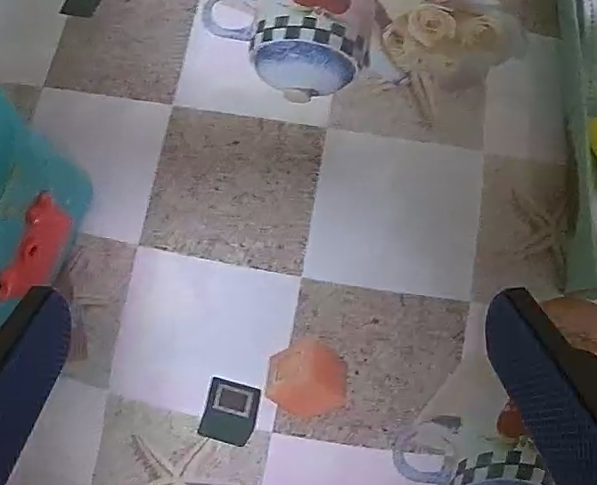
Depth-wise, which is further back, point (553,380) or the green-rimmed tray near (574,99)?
the green-rimmed tray near (574,99)
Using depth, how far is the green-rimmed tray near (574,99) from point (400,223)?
8.7 cm
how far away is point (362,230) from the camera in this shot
21.2 cm
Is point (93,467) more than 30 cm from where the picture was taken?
no
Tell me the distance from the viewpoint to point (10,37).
23.2 cm
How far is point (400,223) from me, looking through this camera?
21.2 cm
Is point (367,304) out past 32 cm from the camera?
no
